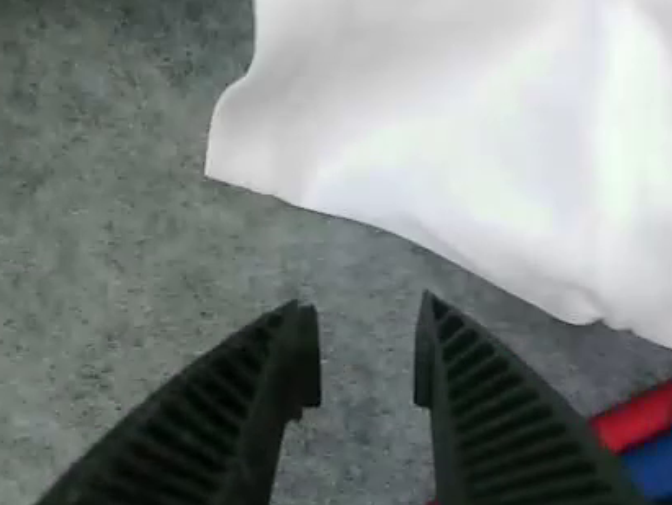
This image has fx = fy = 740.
How far is the point at (x=136, y=234) from the point at (x=218, y=273)? [cm]

2.4 cm

Looking at this photo, what's the depth of the point at (x=548, y=437)? [cm]

9.8 cm

Estimate how far the point at (x=638, y=58) lies from the point at (x=208, y=162) in the physical scene. [cm]

10.4 cm

